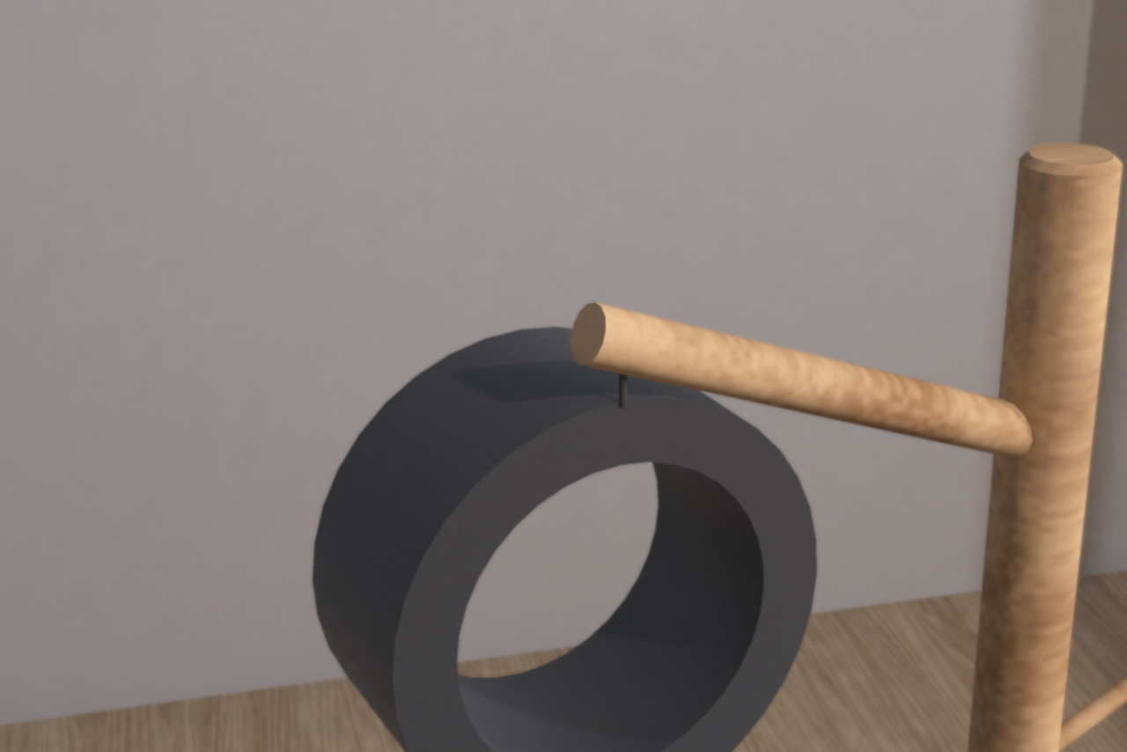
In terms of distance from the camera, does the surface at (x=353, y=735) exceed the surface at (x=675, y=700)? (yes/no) yes
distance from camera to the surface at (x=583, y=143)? Its depth is about 2.58 metres.
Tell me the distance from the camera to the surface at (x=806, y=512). Looks like 0.41 metres.
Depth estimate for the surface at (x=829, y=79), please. Roughly 2.64 metres from the viewpoint.
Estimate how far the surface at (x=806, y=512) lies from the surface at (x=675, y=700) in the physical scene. It comes to 0.06 metres.
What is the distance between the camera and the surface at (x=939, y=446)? It's roughly 2.92 metres from the lens.
